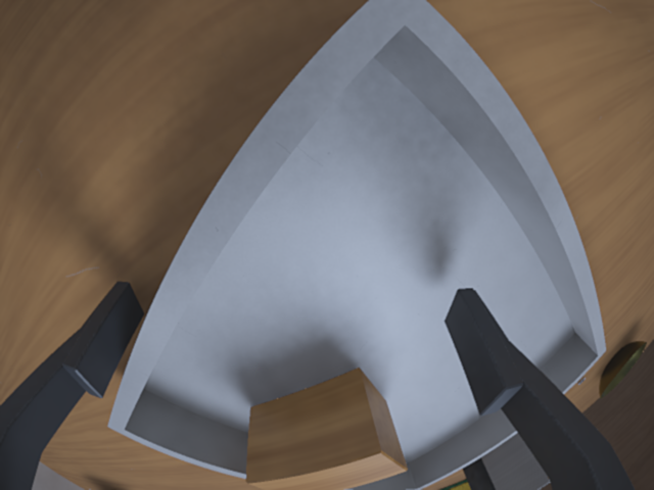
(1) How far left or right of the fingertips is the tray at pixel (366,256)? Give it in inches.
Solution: 1.0 in to the right
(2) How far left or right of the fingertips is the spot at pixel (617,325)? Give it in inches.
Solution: 11.8 in to the right
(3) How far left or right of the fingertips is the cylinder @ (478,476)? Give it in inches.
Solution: 6.5 in to the right
